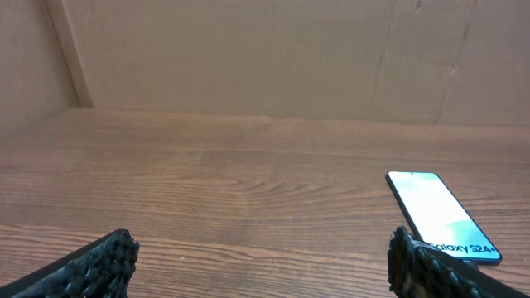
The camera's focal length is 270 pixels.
Query: if the hand moves 11cm straight ahead, does it still fall short of the phone at (440, 215)
Result: yes
Query: Is the phone at (440, 215) right of the gripper or left of it? Reply in plain English.
Result: Right, I think.
